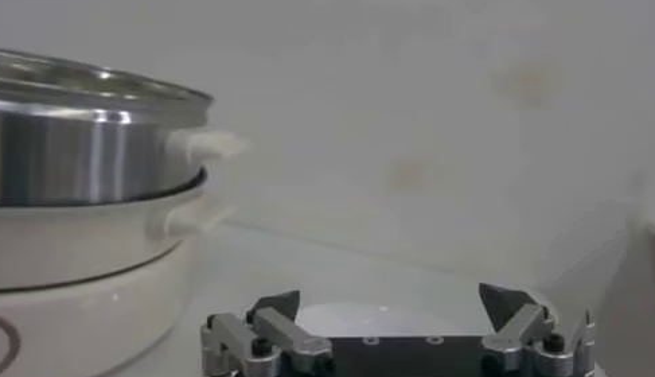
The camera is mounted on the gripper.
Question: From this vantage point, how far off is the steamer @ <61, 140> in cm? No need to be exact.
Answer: 29 centimetres

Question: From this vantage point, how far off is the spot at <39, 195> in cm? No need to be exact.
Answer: 29 centimetres

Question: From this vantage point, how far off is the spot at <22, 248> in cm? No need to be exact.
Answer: 29 centimetres

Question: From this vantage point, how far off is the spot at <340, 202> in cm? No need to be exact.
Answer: 72 centimetres

